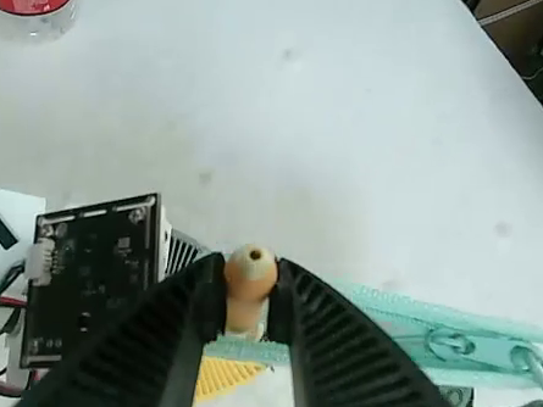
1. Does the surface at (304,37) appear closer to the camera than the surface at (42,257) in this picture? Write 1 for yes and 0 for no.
0
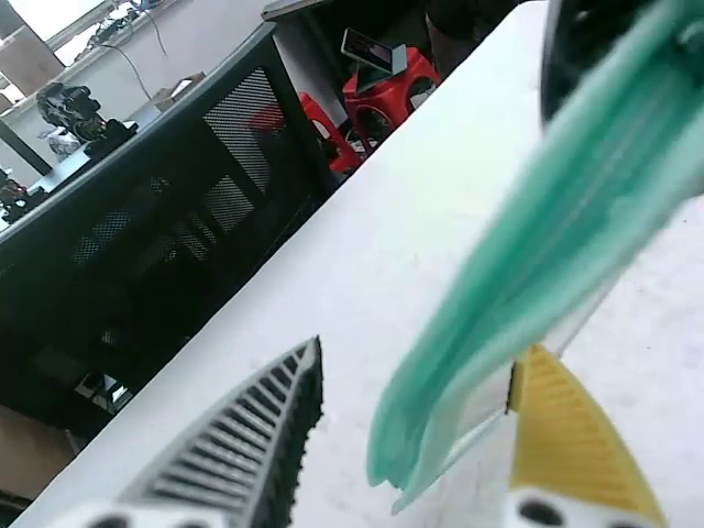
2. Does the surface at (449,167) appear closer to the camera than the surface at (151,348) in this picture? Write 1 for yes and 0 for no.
1
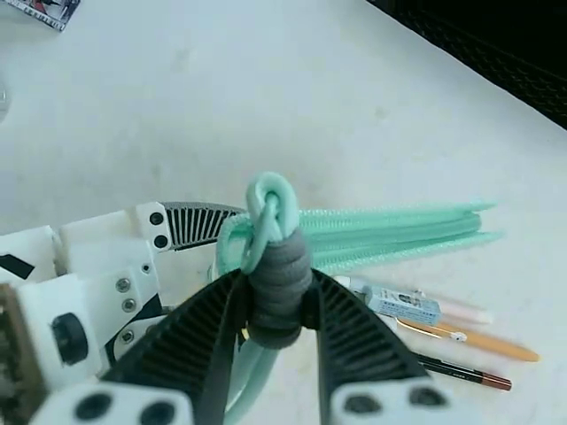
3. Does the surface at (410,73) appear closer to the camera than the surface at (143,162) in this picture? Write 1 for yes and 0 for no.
0
